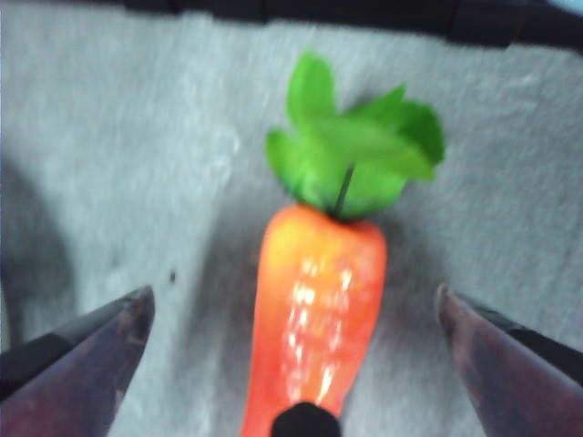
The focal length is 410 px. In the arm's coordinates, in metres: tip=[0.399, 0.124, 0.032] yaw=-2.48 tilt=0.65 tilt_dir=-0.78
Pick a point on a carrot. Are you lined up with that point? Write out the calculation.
Carrot: pixel (319, 301)
Spot straight below the gripper: (298, 296)
Offset right in the picture: about 0.007 m
Offset up in the picture: about -0.003 m
Picture right, in the arm's axes = (cos(yaw), sin(yaw)) = (cos(-2.48), sin(-2.48)) = (-0.789, -0.614)
Picture up, in the arm's axes = (-sin(yaw), cos(yaw)) = (0.614, -0.789)
Move = offset right * picture right + offset up * picture up = 0.007 * (-0.789, -0.614) + (-0.003) * (0.614, -0.789) = (-0.007, -0.002) m
Goal = tip + move = (0.399, 0.124) + (-0.007, -0.002) = (0.392, 0.122) m
Length of the move = sqrt((-0.007)^2 + (-0.002)^2) = 0.007 m
Lined up (within 0.02 m)? 0.007 < 0.02, so yes
